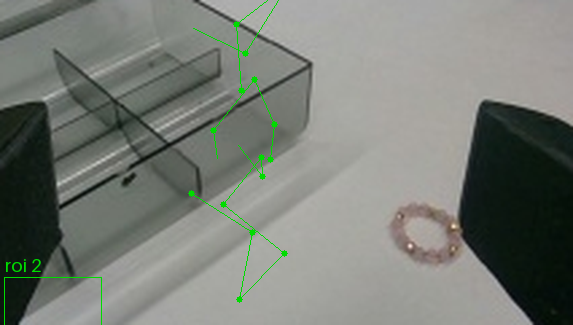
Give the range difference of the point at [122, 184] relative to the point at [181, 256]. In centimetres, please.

About -3.0 centimetres

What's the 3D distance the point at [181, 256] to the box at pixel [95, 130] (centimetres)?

About 8.4 centimetres

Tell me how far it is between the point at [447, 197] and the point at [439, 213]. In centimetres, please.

About 1.1 centimetres

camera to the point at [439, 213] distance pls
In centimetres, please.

About 24.3 centimetres

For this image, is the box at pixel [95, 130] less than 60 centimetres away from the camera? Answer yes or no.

Yes

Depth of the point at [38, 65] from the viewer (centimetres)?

About 28.7 centimetres

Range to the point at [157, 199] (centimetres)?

About 21.9 centimetres

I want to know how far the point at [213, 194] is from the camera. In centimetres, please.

About 24.7 centimetres

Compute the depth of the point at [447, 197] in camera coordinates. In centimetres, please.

About 25.0 centimetres

